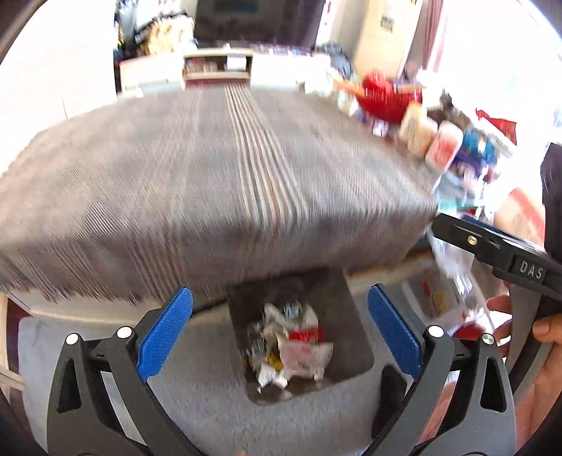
The estimated depth of the point at (230, 122) from the camera is 33.2 cm.
The camera sees the point at (371, 344) at a depth of 48.1 cm.
Out of the point at (403, 236) and the point at (334, 233), closest to the camera is the point at (334, 233).
